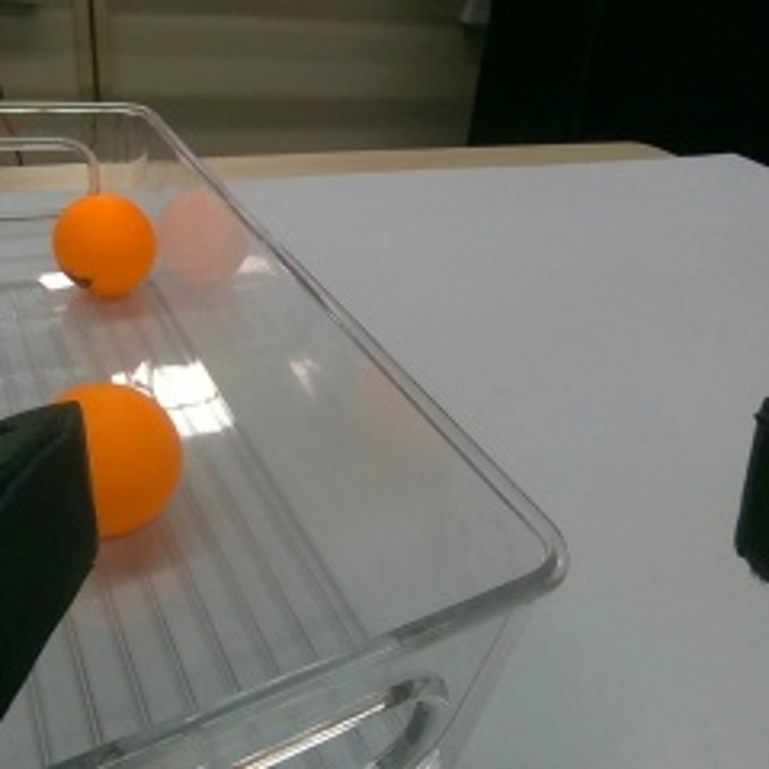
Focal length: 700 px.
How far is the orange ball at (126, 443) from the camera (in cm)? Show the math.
Physical size: about 3.7 cm
Endpoints: (108, 383), (150, 521)
Size in pixels = sqrt((150 - 108)^2 + (521 - 383)^2) = 144 px
Distance = focal length * physical size / size in pixels = 700 * 3.7 / 144 = 18.0 cm
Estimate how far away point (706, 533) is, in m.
0.228
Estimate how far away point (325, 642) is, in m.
0.176
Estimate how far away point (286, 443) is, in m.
0.235
